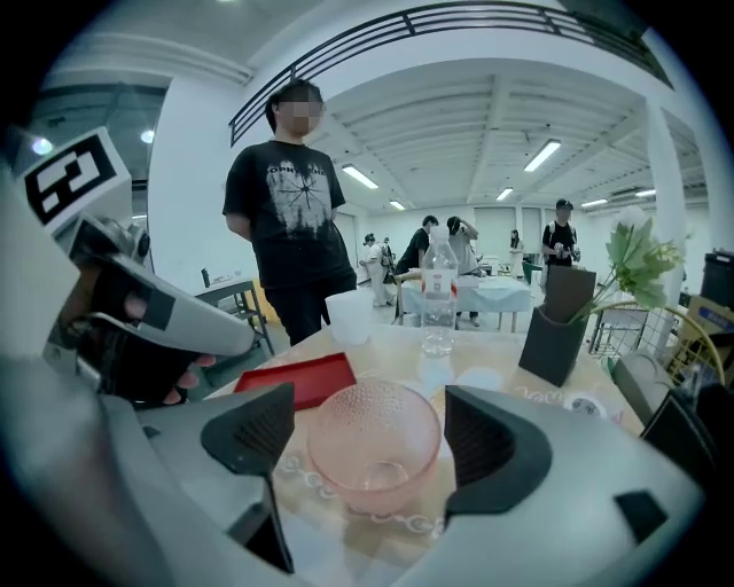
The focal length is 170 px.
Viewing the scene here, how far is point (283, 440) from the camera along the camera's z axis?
66 millimetres

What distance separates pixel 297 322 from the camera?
0.637m

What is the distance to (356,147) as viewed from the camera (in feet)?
6.664

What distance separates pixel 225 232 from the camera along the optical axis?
215.2 cm

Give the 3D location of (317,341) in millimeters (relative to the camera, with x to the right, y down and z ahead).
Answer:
(-122, 104, 403)

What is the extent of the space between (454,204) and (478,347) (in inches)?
223.43

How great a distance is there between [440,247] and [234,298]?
2.333 m

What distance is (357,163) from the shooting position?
260.3 cm

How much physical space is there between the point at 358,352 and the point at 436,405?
18.5 cm

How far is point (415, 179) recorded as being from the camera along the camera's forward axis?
3.470 meters

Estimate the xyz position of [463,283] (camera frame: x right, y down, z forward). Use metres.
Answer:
(1.008, -0.152, 1.666)

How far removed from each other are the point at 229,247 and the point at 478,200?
246.08 inches

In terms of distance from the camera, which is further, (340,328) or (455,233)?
(455,233)

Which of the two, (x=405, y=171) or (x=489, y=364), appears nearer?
(x=489, y=364)

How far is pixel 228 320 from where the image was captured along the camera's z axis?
9.3cm

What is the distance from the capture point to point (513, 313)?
143.6cm

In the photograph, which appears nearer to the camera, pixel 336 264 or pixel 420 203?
pixel 336 264
